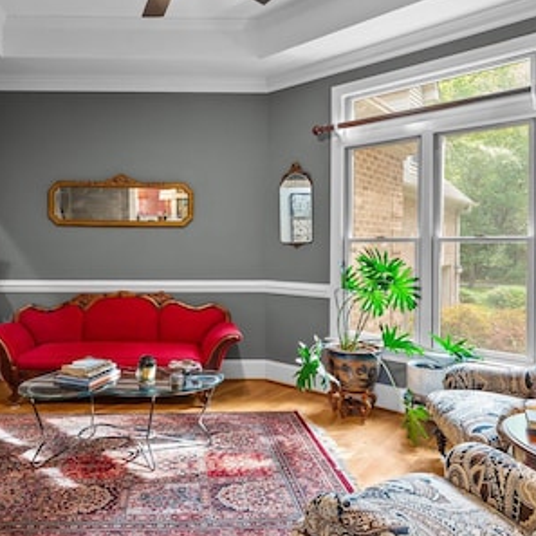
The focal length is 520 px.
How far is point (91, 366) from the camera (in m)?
3.059
